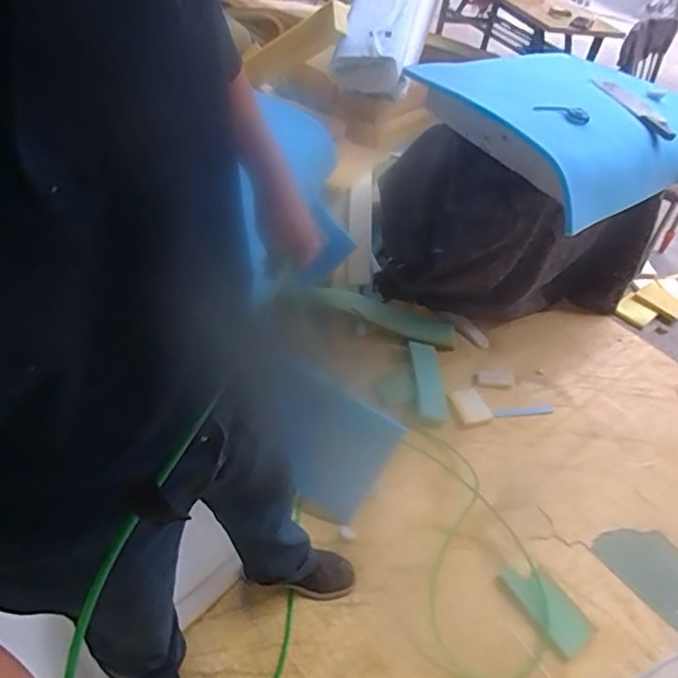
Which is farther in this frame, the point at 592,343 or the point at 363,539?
the point at 592,343

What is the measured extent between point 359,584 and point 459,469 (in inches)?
15.60

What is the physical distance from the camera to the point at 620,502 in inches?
59.95

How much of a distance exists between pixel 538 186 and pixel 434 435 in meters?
0.750

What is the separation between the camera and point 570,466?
158.8cm

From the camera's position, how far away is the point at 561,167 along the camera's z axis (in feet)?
4.472

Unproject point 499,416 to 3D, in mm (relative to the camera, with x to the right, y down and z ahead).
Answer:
(486, 236, 1679)

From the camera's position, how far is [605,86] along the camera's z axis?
1.822 meters

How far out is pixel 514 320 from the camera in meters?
2.017

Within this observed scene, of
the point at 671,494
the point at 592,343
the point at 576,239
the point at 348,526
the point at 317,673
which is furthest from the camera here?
the point at 592,343

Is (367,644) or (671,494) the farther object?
(671,494)

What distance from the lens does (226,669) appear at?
44.98 inches

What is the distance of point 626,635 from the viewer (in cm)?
126.6

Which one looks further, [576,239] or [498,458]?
[576,239]

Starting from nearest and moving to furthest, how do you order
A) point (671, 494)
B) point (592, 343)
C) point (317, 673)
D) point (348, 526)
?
point (317, 673), point (348, 526), point (671, 494), point (592, 343)

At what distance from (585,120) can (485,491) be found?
41.15 inches

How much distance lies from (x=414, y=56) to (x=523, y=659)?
239.6 cm

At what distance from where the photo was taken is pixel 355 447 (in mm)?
1353

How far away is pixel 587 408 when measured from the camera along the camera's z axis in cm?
179.6

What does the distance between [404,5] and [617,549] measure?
2.329 metres

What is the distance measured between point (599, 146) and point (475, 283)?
495 mm

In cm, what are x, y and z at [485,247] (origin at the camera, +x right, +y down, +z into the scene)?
(41.8, -26.3, 158.1)

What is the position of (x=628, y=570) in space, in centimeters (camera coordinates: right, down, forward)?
(72.3, 57.8, 138.5)
